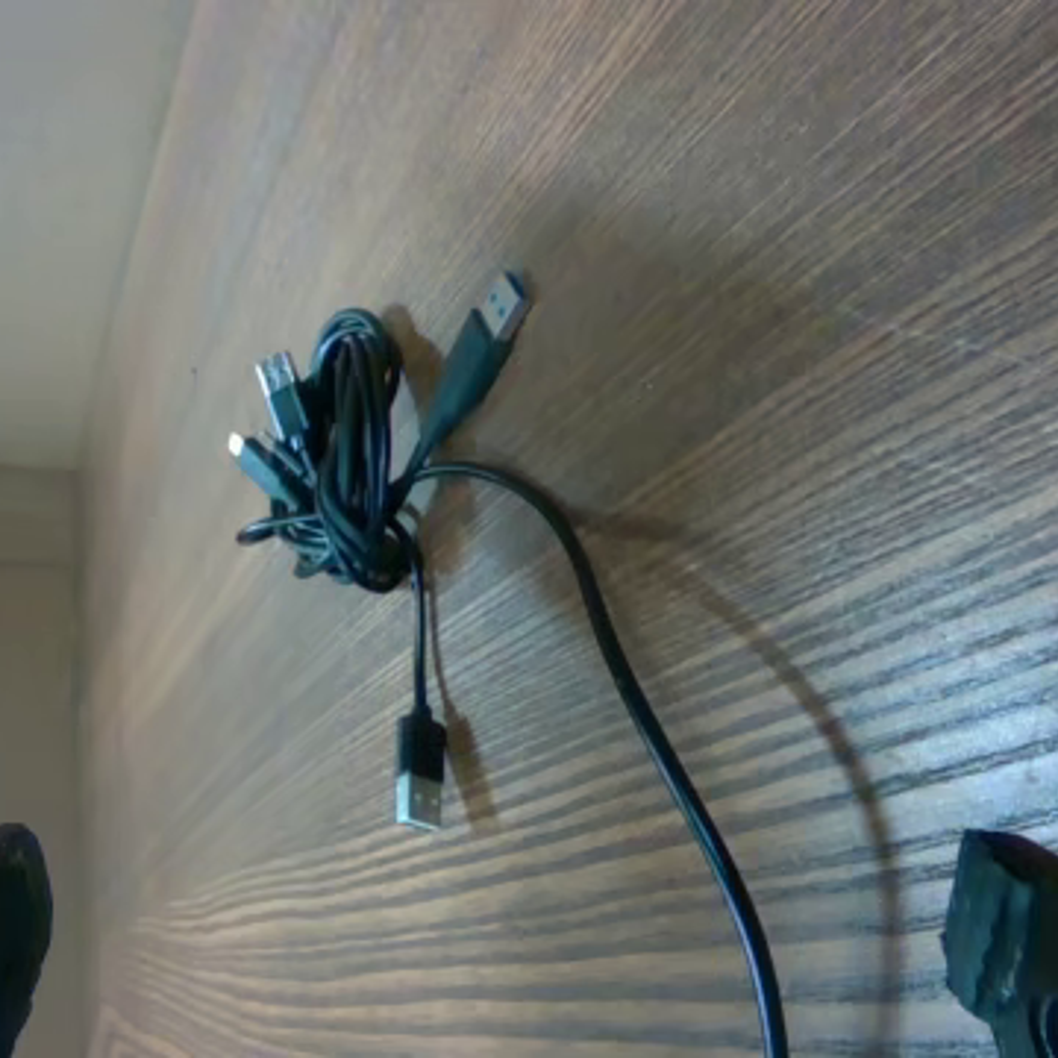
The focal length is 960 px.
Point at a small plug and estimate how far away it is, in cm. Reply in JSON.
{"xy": [421, 733], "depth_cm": 26.0}
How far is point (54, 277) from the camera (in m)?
0.79
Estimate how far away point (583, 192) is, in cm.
21.3
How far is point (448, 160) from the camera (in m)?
0.27
